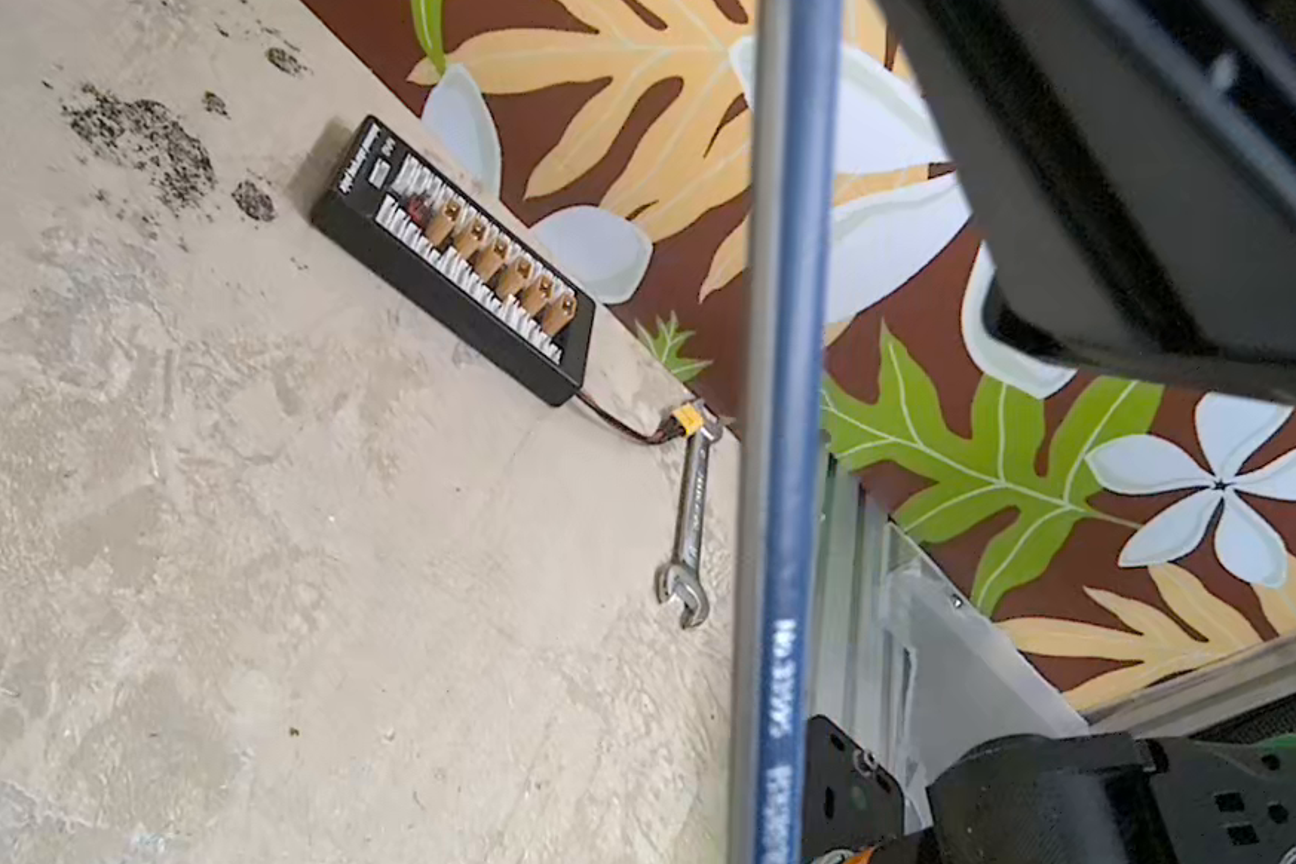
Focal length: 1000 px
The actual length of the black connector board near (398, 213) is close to one hundred thirty-seven millimetres.
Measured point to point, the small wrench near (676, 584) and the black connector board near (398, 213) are two hundred seven millimetres apart.
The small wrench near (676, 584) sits four hundred eighty-seven millimetres from the camera.
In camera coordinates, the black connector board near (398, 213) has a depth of four hundred forty-seven millimetres.
